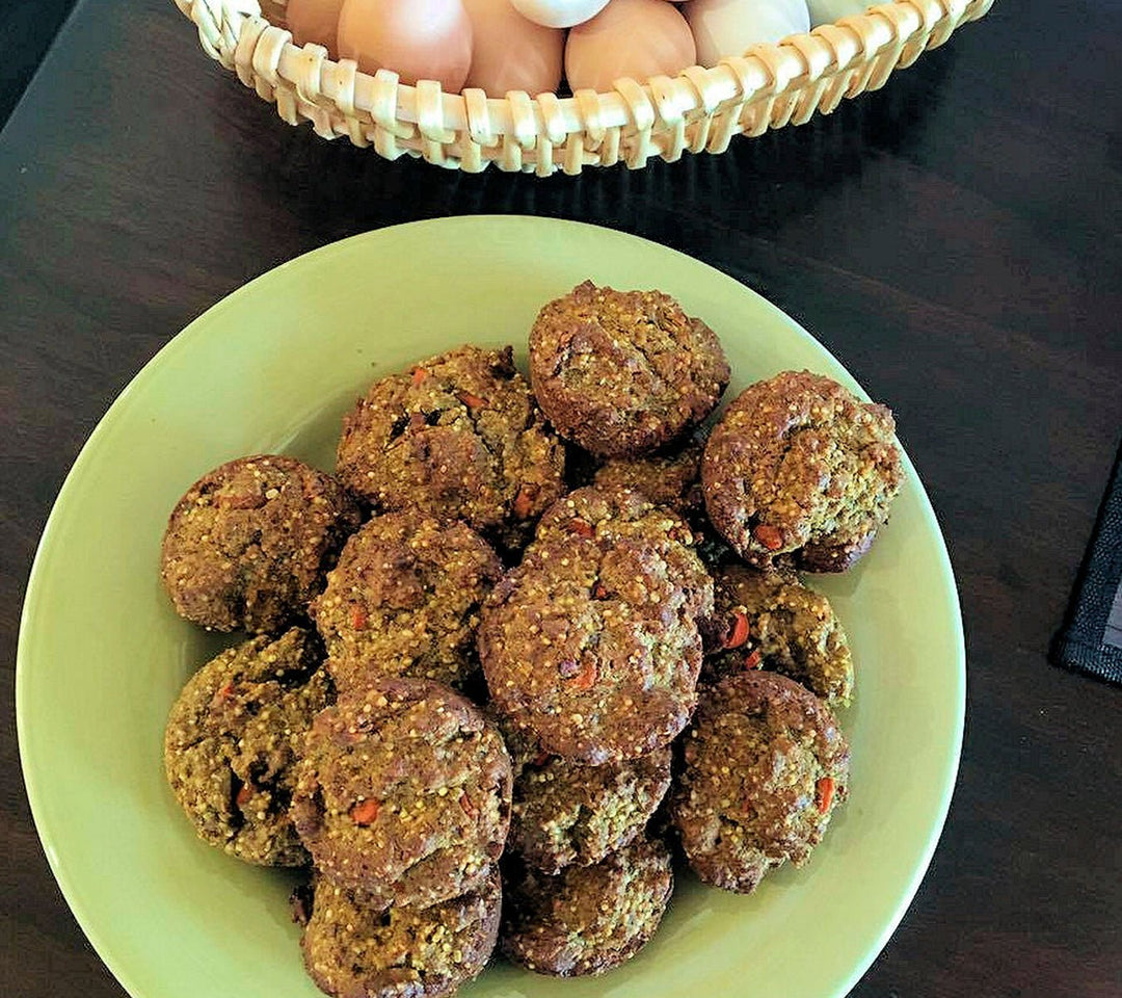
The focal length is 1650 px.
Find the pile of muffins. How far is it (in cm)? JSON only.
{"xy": [527, 648], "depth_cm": 41.6}
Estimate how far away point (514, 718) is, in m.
0.420
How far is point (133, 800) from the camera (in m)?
0.450
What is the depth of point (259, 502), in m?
0.456
